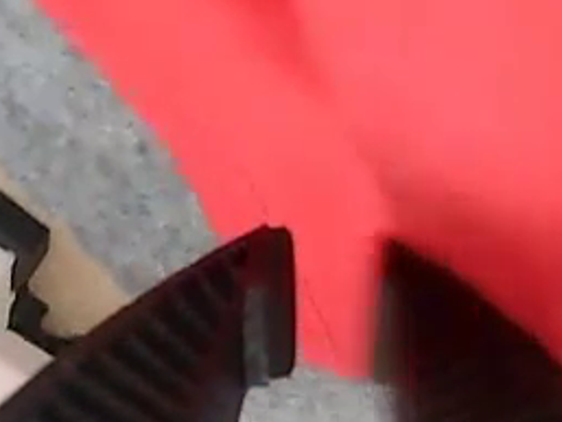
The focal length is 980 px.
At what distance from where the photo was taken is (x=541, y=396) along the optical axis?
4.04 inches

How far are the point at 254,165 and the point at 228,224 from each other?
21 mm

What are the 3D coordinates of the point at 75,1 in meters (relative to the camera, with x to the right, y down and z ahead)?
(-0.030, -0.030, 0.143)

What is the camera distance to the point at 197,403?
10.3 cm

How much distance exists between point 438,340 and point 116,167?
84mm

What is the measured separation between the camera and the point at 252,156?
0.151m

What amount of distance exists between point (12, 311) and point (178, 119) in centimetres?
8.6

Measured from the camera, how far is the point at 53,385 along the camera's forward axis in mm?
103

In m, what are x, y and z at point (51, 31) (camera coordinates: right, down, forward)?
(-0.037, -0.029, 0.160)

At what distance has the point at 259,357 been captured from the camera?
125 mm

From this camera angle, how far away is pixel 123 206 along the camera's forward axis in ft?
0.614

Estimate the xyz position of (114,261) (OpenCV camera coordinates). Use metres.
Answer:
(-0.033, 0.010, 0.201)

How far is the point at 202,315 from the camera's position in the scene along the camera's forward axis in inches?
4.61

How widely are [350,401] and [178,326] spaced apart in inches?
4.08

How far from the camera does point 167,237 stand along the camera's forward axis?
0.622 ft

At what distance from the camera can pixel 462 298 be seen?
4.85 inches
